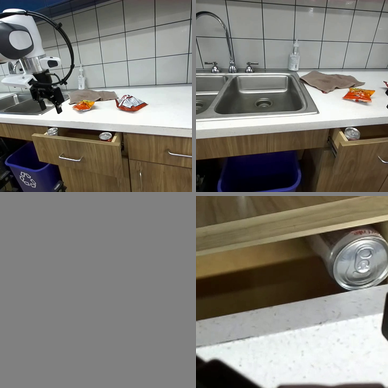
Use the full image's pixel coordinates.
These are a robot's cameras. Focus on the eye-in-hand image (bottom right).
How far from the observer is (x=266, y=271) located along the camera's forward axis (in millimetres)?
426

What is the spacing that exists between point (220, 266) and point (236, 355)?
0.153 meters

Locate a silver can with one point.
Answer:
(362, 260)

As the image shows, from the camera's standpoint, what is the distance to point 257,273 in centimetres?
42.4

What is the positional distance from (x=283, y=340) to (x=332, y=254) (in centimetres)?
9.0

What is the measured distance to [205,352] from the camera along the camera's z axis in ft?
0.903

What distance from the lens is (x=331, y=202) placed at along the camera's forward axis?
28.6 centimetres

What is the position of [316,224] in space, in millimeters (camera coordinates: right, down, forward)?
(19, -55, 292)

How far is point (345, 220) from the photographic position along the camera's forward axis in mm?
298

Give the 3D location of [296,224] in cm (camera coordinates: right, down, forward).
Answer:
(0.3, -5.5, 28.8)

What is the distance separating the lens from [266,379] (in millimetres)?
305

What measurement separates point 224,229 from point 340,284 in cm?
11.8

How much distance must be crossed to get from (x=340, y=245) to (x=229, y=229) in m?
0.100

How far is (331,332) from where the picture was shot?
29.3 centimetres

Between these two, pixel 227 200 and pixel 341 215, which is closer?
pixel 341 215

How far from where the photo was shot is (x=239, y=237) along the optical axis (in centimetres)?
28.1

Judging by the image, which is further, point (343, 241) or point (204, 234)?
point (343, 241)

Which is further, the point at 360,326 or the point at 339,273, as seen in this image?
the point at 339,273
